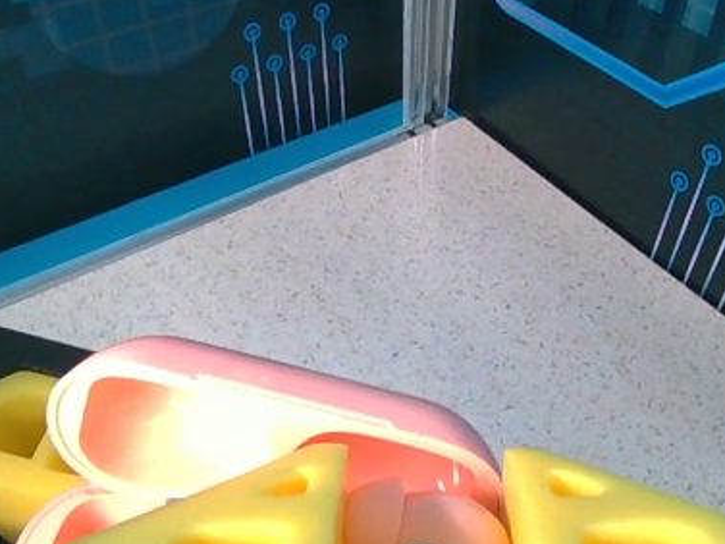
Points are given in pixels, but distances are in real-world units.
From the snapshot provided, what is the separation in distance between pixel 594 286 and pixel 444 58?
313 millimetres

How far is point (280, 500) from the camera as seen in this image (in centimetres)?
7.9

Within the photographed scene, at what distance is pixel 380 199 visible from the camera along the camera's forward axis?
722 mm

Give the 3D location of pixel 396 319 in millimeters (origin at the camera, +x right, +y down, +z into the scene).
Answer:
(28, 37, 618)

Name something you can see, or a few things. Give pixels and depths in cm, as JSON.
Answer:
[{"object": "case", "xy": [232, 409], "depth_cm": 10.1}]

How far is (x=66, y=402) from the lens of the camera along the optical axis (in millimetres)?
100

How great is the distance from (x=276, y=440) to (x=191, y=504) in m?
0.024

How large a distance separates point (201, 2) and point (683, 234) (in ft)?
1.510

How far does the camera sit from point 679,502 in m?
0.074

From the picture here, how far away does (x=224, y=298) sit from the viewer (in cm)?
64.0

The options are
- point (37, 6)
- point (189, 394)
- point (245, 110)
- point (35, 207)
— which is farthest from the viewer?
point (245, 110)

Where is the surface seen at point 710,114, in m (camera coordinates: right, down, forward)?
(0.265, -0.119, 0.549)

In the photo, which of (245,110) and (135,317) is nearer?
(135,317)

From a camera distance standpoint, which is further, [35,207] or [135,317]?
[35,207]

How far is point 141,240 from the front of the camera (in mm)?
704

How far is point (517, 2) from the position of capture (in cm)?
67.9

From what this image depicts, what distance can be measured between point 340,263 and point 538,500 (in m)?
0.589

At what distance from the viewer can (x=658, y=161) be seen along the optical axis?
613 millimetres
